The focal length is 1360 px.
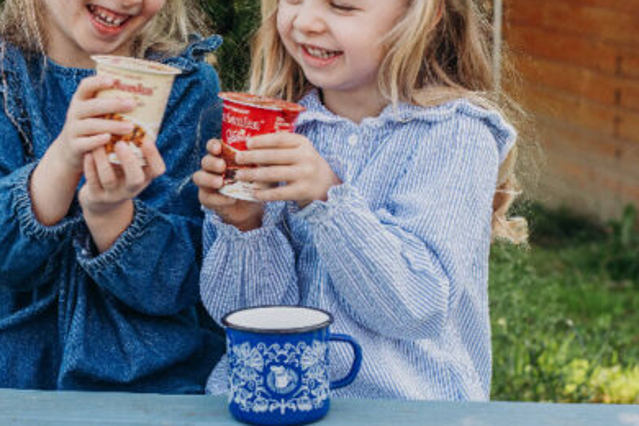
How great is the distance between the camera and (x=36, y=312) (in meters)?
2.36

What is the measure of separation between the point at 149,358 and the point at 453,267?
1.98 feet

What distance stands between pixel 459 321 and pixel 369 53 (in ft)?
1.56

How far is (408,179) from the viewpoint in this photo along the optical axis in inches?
85.5

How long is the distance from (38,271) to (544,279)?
13.1ft

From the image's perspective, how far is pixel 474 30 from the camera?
7.85 feet

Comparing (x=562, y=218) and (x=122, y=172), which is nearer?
(x=122, y=172)

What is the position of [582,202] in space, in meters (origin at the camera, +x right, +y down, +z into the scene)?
(1.53, -0.06, 7.99)

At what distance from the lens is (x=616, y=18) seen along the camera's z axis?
7512 mm

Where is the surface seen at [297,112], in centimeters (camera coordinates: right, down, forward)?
(-3, -14, 192)

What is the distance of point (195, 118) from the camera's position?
8.12 feet

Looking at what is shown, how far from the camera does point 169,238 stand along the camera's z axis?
2285mm

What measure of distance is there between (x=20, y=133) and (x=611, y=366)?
276 cm

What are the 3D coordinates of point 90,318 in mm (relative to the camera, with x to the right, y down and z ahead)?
(-398, 184, 2368)

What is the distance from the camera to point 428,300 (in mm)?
2047

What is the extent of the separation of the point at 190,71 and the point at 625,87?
5.36 meters

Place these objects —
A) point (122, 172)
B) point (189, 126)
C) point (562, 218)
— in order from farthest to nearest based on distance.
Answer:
point (562, 218) → point (189, 126) → point (122, 172)

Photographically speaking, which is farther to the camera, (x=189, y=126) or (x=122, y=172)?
(x=189, y=126)

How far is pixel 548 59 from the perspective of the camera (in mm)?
8298

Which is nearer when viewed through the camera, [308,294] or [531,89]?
[308,294]

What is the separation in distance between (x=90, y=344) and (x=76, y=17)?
57cm

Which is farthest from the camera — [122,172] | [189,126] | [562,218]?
[562,218]

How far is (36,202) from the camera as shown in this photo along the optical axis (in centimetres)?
216
